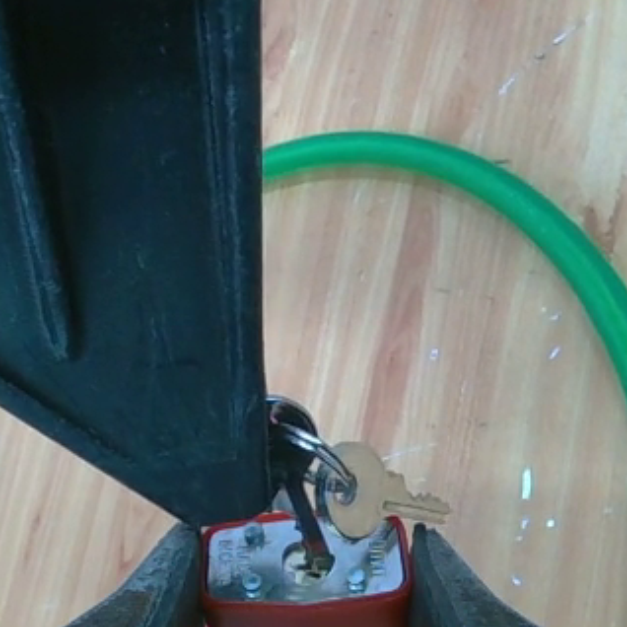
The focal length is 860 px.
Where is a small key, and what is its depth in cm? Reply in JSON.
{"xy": [383, 499], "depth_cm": 13.3}
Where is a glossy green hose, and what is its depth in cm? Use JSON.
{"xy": [389, 150], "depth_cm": 28.9}
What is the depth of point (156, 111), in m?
0.088
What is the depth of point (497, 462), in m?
0.244
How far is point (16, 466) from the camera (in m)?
0.403
